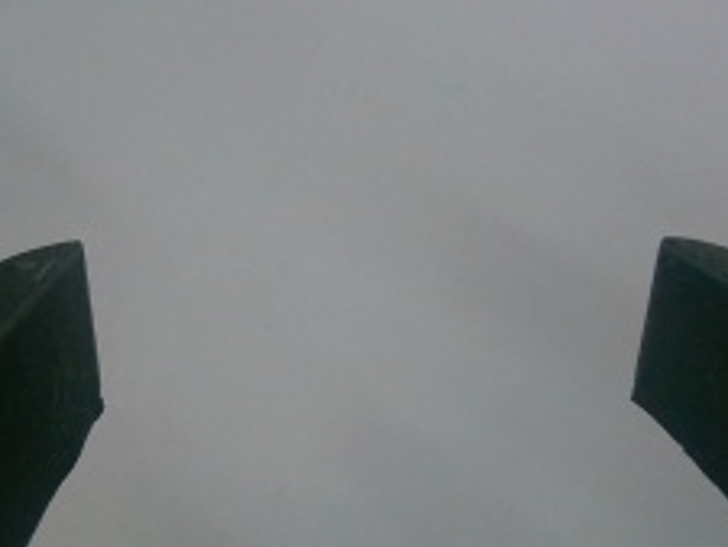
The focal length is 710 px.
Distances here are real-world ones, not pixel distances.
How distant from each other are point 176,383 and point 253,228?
6.7cm

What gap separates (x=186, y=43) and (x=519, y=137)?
0.170 metres

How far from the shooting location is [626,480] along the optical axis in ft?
0.645

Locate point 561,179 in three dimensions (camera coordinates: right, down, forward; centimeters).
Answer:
(6.7, -3.2, 24.8)

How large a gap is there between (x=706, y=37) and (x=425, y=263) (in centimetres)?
13.1

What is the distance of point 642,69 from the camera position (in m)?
0.262

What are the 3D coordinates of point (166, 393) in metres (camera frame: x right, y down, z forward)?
(-0.070, 0.043, 0.245)

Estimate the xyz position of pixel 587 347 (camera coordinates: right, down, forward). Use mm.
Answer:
(67, 23, 217)

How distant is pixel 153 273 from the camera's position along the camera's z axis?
273 millimetres

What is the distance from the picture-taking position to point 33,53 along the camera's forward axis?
362mm

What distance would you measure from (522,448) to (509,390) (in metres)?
0.018

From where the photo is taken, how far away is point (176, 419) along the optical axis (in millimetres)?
239

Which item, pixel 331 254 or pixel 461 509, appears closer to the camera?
pixel 461 509

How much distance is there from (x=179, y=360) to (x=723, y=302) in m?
0.200

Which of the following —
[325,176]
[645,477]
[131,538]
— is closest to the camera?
[645,477]

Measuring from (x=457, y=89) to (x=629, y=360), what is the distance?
0.412ft

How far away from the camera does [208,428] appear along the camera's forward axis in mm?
235

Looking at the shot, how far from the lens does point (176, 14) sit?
13.64 inches

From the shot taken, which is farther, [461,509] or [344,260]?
[344,260]

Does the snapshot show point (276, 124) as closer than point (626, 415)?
No

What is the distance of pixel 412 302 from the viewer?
0.239 metres

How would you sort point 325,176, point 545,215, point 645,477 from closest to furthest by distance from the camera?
point 645,477, point 545,215, point 325,176

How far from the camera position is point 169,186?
11.52 inches
